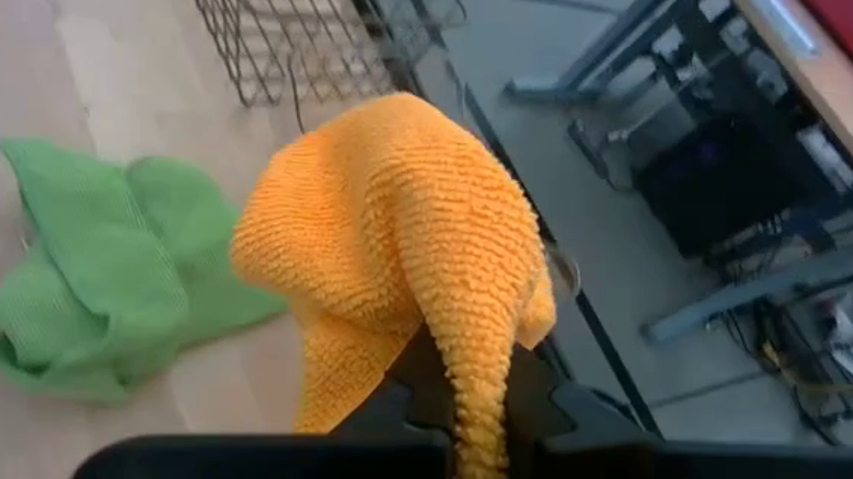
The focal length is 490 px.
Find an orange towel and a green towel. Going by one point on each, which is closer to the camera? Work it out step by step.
Orange towel: pixel (383, 231), depth ≈ 9.7 cm
Green towel: pixel (97, 283), depth ≈ 27.3 cm
Compare the depths: 9.7 < 27.3
Closer: orange towel
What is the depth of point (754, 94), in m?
2.27
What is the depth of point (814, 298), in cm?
245.1
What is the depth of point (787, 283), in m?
1.83
